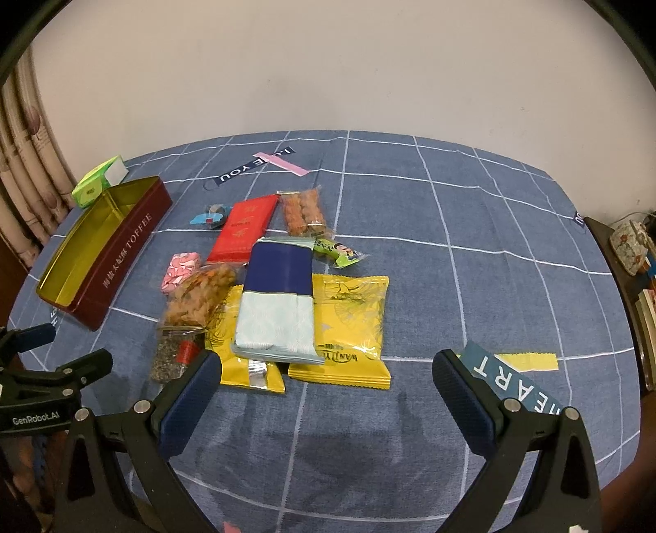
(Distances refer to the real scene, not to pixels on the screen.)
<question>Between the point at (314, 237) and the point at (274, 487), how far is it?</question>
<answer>8.6 inches</answer>
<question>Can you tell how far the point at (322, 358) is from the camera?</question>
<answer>6.1 inches</answer>
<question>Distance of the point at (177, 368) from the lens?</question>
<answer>6.1 inches</answer>
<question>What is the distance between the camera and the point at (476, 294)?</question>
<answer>8.2 inches</answer>
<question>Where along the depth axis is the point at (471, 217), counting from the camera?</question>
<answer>10.7 inches</answer>
